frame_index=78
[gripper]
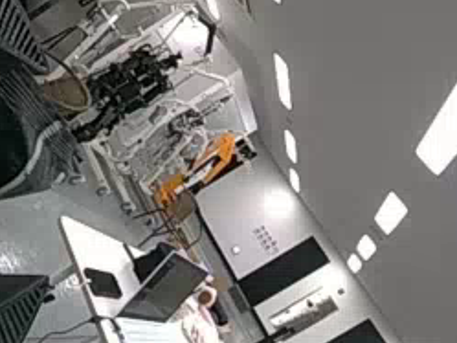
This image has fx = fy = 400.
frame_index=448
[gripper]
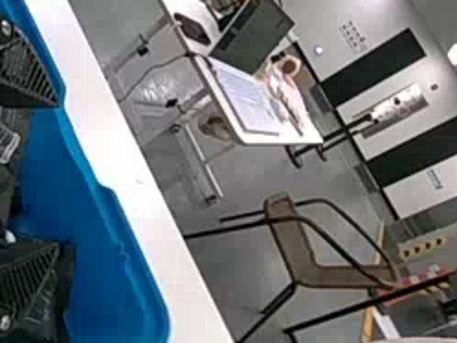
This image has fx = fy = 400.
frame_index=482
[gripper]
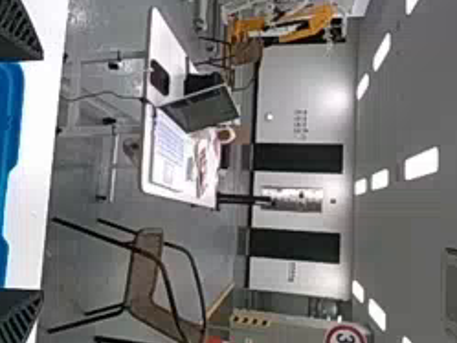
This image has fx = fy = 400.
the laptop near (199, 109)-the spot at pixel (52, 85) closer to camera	The spot at pixel (52, 85)
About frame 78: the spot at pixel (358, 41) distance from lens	3.56 metres
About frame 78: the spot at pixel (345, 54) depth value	3.89 metres
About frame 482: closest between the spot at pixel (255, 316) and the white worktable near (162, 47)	The white worktable near (162, 47)
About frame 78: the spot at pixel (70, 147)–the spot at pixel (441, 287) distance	5.62 metres
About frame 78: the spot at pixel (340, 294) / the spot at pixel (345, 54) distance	5.99 metres
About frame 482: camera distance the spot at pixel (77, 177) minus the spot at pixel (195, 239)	-2.93 metres
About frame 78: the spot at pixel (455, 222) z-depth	3.84 metres
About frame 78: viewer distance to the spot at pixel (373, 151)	4.59 metres
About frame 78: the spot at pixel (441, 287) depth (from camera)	4.99 metres
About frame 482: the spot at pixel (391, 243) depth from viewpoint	6.39 metres
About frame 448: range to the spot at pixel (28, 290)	0.14 metres
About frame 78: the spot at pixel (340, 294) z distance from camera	8.48 metres
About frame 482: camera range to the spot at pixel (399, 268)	6.00 metres
